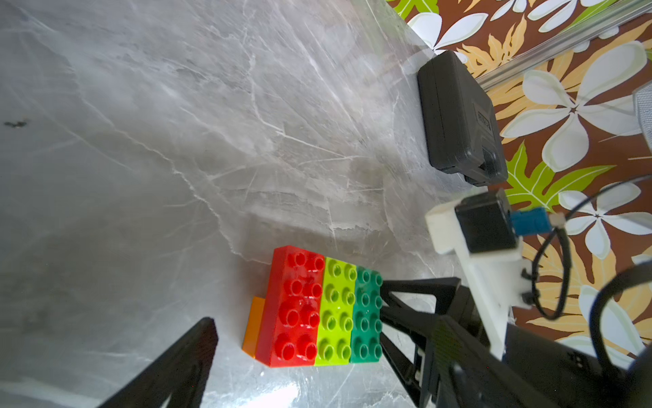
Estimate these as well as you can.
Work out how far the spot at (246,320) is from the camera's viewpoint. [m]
0.158 m.
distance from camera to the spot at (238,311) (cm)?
15.6 cm.
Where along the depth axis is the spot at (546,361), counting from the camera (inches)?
5.5 in.
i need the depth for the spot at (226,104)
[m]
0.178 m.
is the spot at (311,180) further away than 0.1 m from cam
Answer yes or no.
Yes.
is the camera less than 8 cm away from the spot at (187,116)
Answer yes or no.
No.
